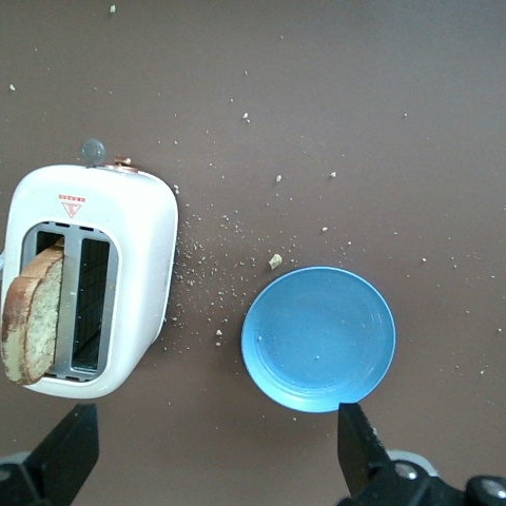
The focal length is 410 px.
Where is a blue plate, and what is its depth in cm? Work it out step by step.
Location: (317, 332)
Edge pixels: (241, 339), (394, 339)
Size in pixels = 394 - 241 = 153 px
Physical size: about 19.6 cm
Depth = focal length * physical size / size in pixels = 410 * 19.6 / 153 = 52.5 cm
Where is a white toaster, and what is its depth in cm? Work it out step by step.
Location: (113, 213)
Edge pixels: (71, 396), (100, 165)
Size in pixels = sqrt((100 - 71)^2 + (396 - 165)^2) = 233 px
Physical size: about 21.9 cm
Depth = focal length * physical size / size in pixels = 410 * 21.9 / 233 = 38.5 cm
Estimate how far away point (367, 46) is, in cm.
48.4
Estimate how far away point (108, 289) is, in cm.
37.0
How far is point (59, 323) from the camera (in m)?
0.380
